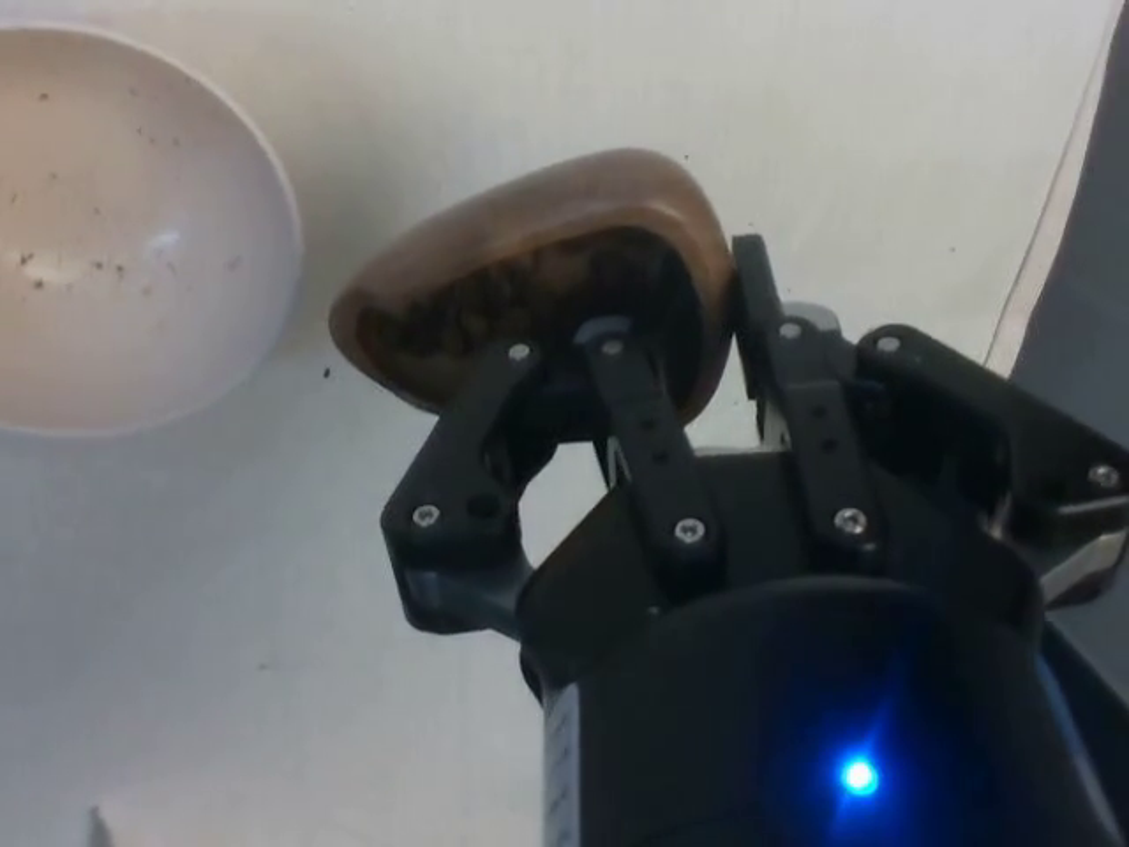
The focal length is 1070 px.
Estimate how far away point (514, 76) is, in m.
0.354
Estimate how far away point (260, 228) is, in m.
0.322
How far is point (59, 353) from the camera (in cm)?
33.5
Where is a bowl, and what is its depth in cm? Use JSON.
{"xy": [150, 230], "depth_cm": 33.9}
